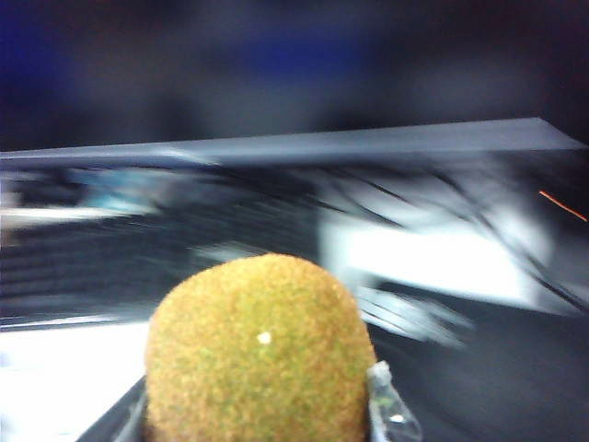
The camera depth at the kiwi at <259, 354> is 8.3 cm.
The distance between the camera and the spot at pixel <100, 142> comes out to 42.4 cm.
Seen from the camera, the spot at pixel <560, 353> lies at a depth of 34.0 cm.
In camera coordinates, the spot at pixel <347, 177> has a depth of 49.2 cm.
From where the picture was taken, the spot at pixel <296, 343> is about 8.5 cm away.
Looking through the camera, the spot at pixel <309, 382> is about 8.3 cm away.
